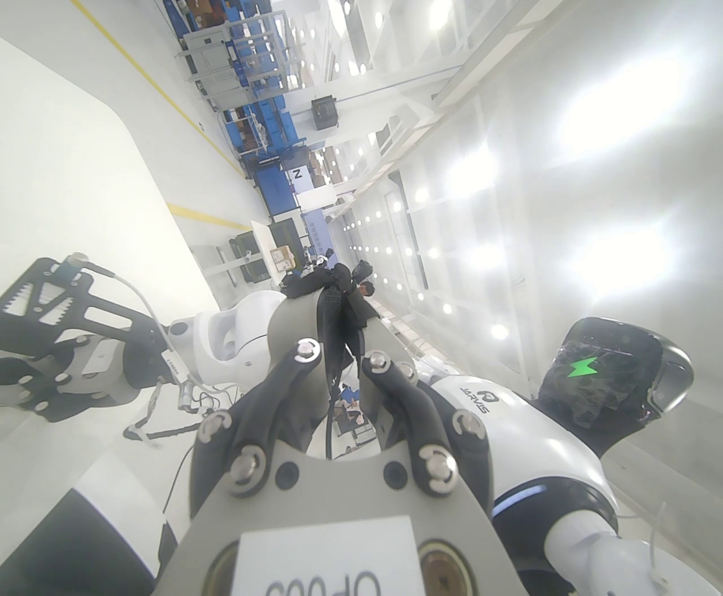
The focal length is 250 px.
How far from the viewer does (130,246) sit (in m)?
0.509

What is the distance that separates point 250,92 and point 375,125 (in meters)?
2.500

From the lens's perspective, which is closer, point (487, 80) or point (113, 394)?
point (113, 394)

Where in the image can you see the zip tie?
[327,428]

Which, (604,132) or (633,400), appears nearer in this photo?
(633,400)

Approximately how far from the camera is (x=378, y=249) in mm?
7751

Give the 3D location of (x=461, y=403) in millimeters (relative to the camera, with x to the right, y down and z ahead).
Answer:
(208, 196, 461)

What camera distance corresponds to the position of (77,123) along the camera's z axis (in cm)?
48.8

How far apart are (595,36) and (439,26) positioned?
2.457m

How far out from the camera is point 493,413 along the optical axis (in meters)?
0.431

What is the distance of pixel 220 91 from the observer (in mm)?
4415

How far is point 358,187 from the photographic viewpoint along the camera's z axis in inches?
282.83

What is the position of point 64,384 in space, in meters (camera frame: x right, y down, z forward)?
(-0.248, 0.077, 0.220)

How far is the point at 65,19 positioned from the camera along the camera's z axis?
1637mm

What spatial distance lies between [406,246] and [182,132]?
5445 millimetres

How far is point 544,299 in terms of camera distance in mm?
3951

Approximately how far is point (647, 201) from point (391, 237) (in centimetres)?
524.5

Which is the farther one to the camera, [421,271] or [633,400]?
[421,271]
